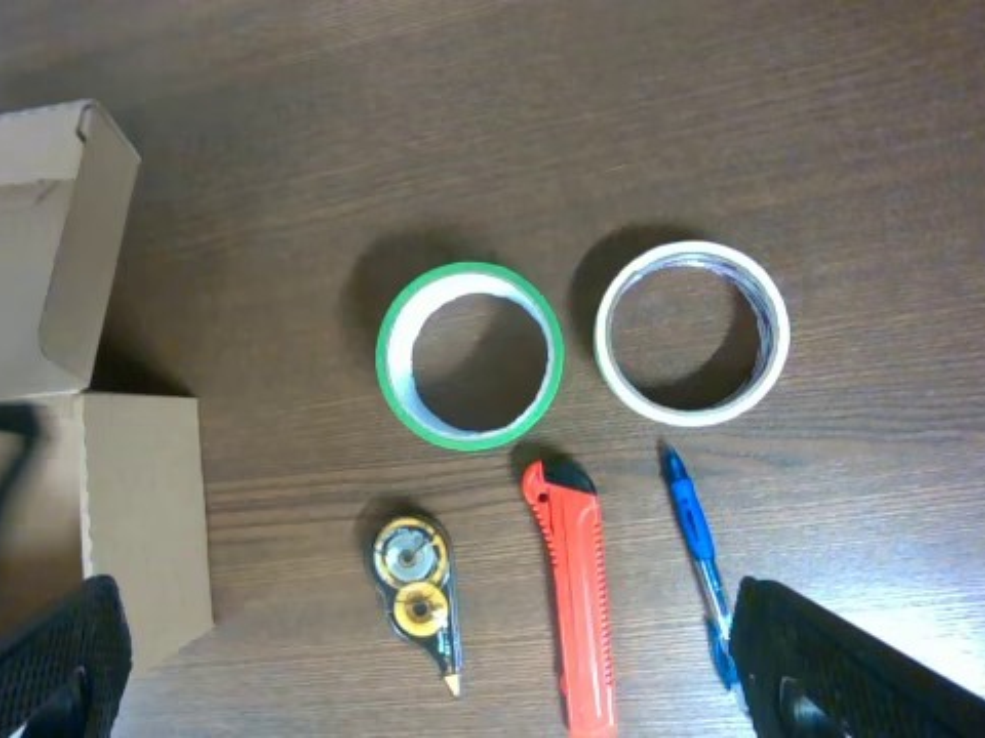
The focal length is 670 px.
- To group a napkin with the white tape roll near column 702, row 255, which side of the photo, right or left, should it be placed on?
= right
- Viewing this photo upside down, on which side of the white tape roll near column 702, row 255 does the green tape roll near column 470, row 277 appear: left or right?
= right
